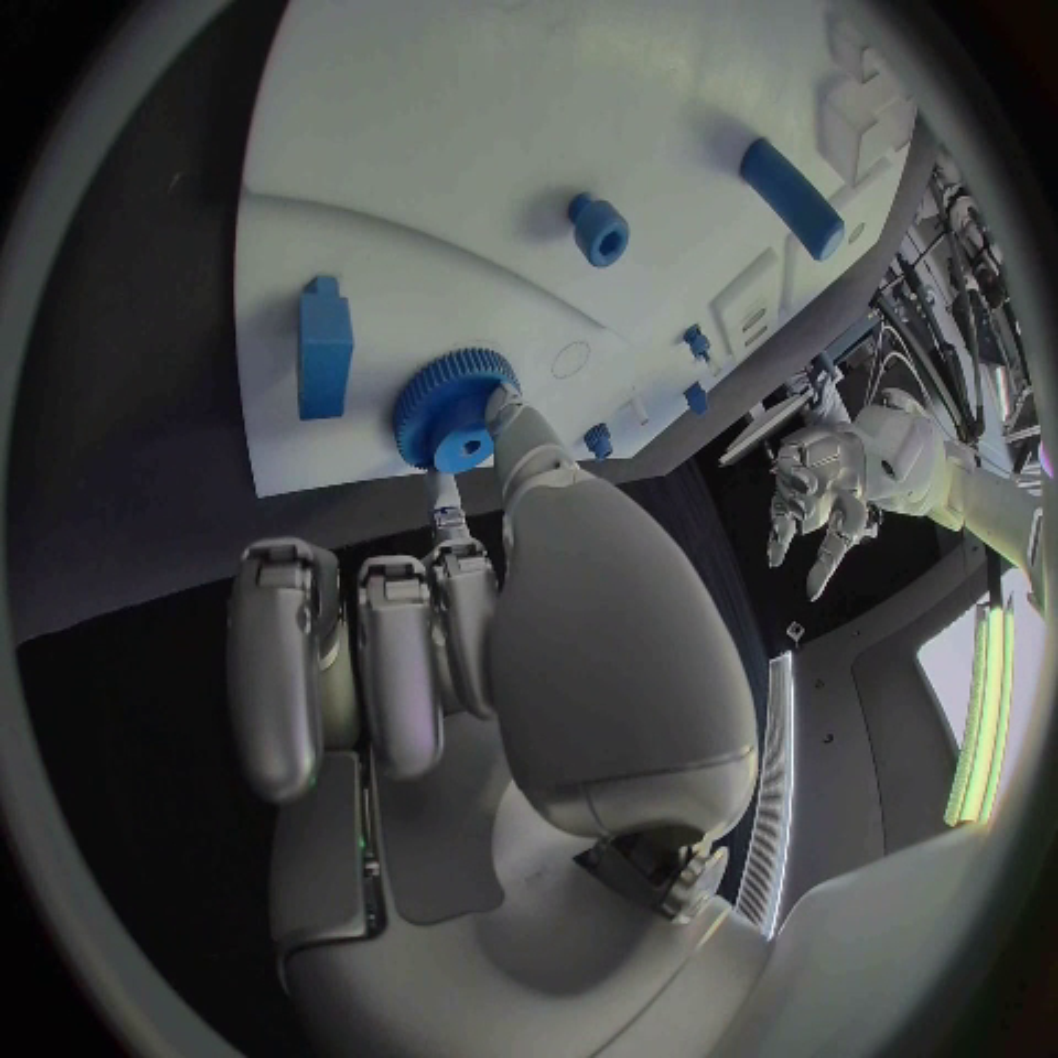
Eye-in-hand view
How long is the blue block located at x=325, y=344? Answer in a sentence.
It's 3.2 centimetres long.

